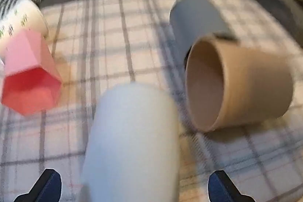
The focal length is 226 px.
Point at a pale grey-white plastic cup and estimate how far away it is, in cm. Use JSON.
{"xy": [131, 155], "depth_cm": 12.1}
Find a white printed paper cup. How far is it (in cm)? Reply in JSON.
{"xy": [16, 28], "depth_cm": 25.4}
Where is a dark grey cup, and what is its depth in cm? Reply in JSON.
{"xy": [197, 23], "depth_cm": 22.7}
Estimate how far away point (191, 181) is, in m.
0.19
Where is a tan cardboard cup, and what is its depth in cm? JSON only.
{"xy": [237, 86], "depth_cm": 16.1}
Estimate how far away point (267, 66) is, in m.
0.17
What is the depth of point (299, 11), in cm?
53.8
